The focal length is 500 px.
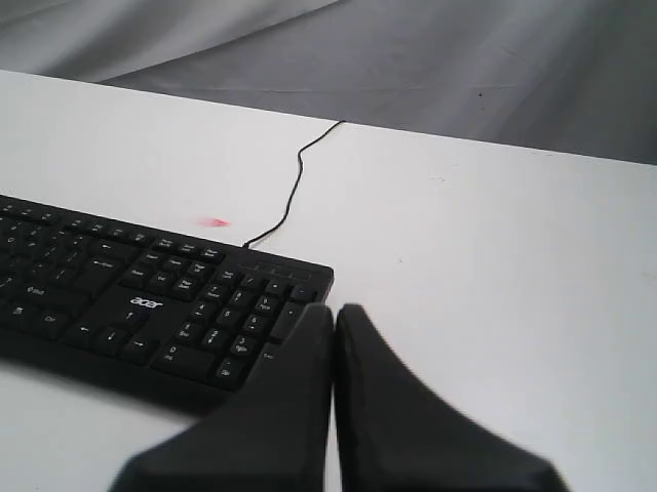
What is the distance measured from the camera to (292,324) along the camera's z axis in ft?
1.093

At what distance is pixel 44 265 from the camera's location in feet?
1.216

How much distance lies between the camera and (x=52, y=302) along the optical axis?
0.341 metres

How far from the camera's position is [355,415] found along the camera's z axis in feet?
0.233

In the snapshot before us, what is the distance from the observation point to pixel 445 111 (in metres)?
1.247

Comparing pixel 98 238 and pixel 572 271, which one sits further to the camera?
pixel 572 271

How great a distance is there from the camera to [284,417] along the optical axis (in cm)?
6.8

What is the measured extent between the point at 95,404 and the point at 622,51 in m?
1.194

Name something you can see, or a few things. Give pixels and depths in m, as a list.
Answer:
- keyboard (134, 297): 0.347 m

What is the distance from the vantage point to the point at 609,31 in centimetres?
107.4

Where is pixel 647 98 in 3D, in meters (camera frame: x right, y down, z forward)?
(0.700, -0.277, 1.120)

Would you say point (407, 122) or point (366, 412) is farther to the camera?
point (407, 122)

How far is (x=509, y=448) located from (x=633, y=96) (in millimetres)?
1287

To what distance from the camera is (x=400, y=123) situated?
1286 millimetres

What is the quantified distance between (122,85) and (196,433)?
56.89 inches

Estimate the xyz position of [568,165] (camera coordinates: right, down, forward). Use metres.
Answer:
(0.298, -0.074, 0.632)

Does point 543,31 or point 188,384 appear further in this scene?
point 543,31

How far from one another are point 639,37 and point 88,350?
119.1cm
